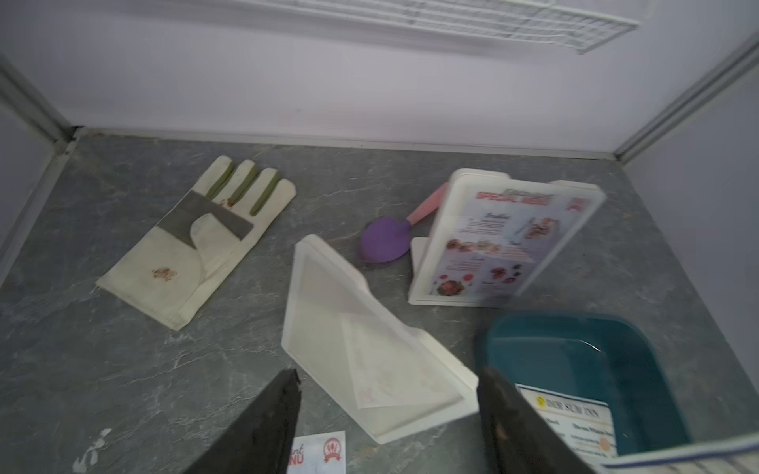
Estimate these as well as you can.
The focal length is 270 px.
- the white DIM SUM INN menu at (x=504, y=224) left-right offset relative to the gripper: right 5.4 inches
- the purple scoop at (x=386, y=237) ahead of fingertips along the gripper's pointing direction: 13.0 inches
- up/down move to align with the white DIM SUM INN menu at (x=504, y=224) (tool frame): down 1.5 inches
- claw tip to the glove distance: 15.8 inches
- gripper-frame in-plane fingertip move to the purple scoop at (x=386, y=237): right 0.2 inches; down 4.7 inches
